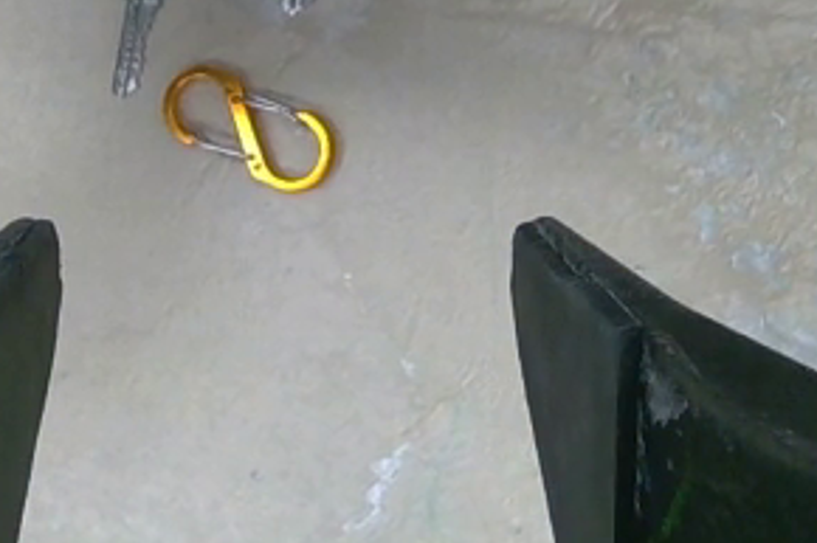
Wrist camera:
Input: Is the orange S-shaped hook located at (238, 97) more than 3 centimetres wide from edge to edge? Answer in JSON.
Output: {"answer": false}
Input: Give the horizontal direction the orange S-shaped hook has to move in to be centred in the image. Answer in JSON.
Output: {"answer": "right"}
